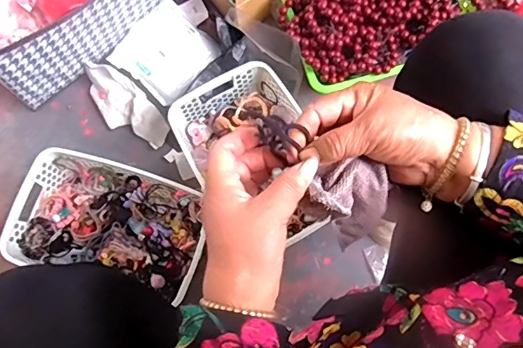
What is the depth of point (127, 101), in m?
0.815
